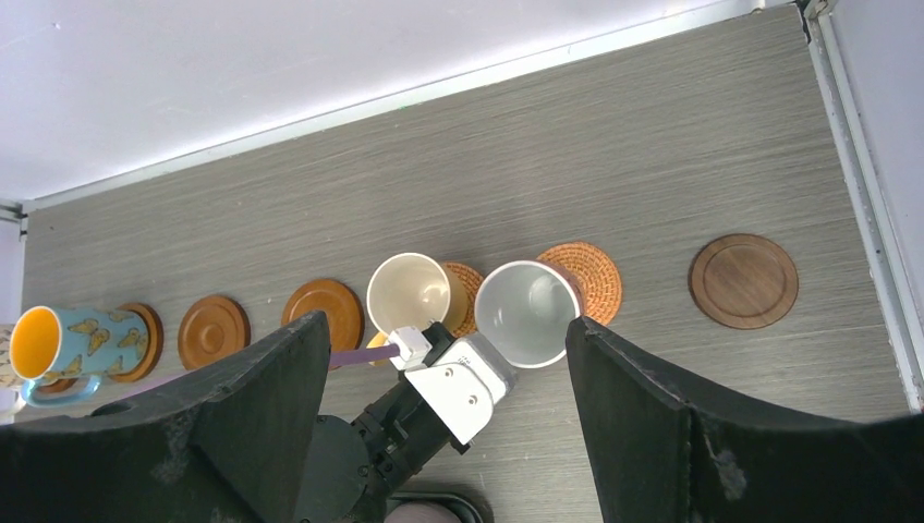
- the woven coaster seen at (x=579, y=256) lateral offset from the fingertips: 13.2 centimeters to the right
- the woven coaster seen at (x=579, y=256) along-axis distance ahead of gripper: 24.1 centimeters
